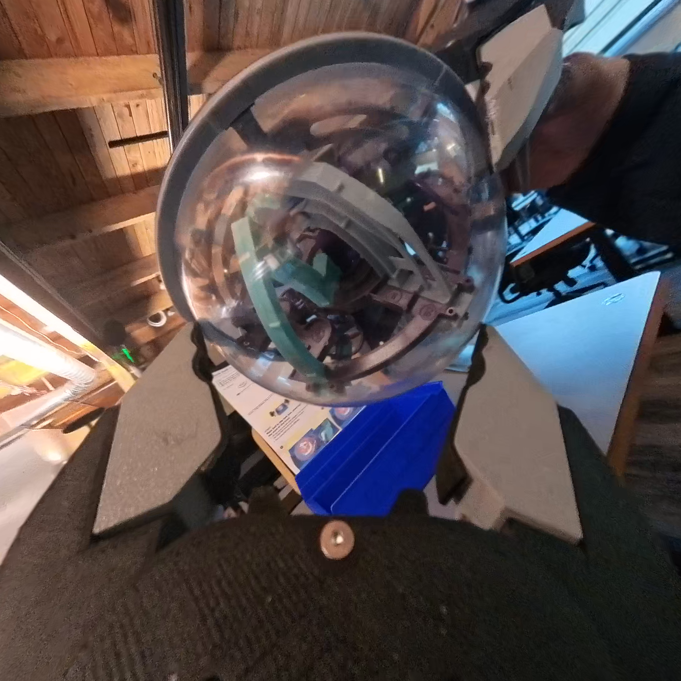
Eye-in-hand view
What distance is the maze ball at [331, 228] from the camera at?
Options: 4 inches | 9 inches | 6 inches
4 inches
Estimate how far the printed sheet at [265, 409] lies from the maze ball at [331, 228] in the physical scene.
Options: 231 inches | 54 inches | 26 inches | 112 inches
26 inches
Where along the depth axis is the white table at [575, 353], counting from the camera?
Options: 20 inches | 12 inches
20 inches
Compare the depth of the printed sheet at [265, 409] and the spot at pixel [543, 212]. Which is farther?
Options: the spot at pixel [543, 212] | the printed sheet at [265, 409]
the spot at pixel [543, 212]
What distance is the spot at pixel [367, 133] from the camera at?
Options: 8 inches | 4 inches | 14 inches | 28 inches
4 inches
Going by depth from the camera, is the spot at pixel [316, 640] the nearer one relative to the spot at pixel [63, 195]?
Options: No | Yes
Yes
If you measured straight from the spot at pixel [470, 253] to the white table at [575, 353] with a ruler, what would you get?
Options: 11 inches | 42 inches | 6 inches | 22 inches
22 inches
